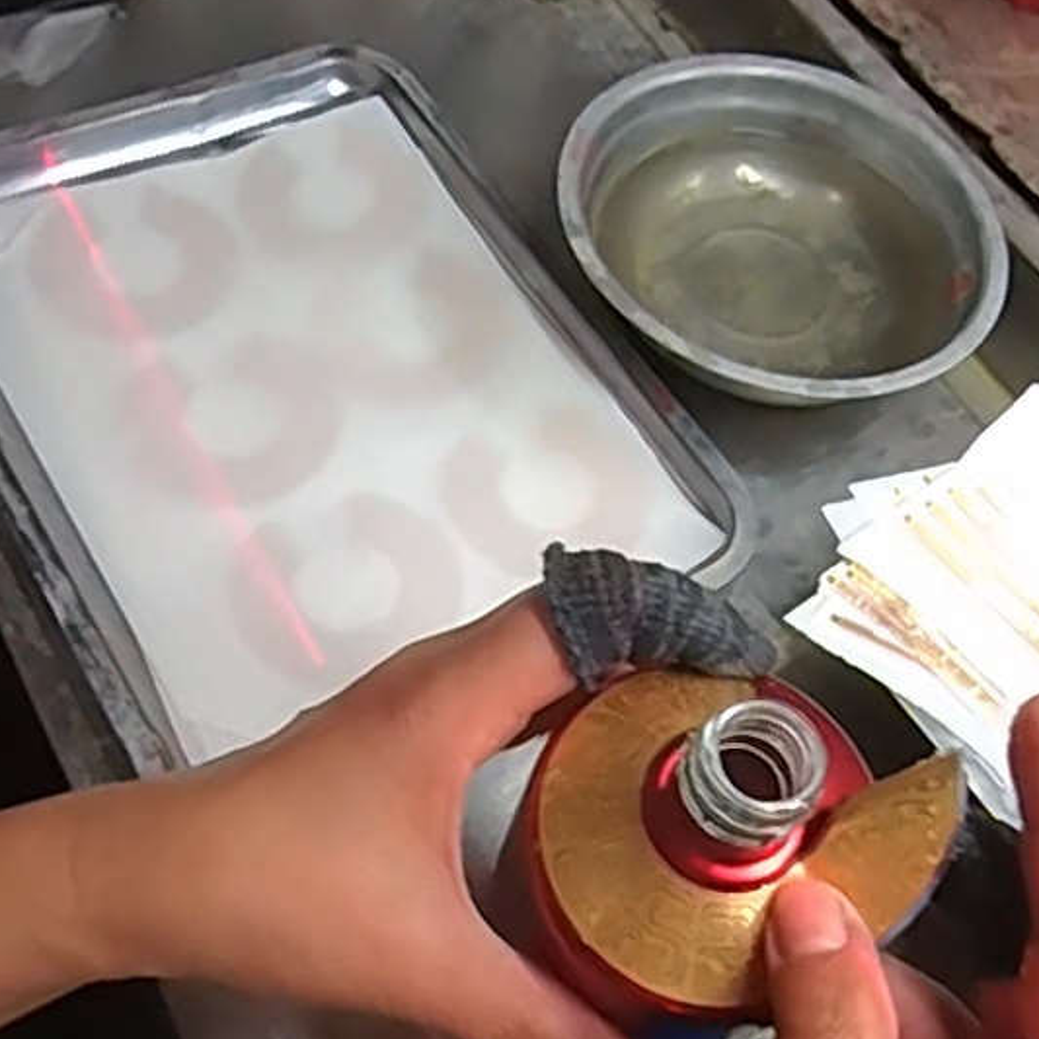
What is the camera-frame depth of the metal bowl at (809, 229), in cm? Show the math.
Edges: (564, 231), (1005, 231)
True size across the view: about 20.1 cm
Size in pixels = 1005 - 564 = 441 px
Focal length: about 1100 px
Depth = focal length * true size / size in pixels = 1100 * 20.1 / 441 = 50.1 cm
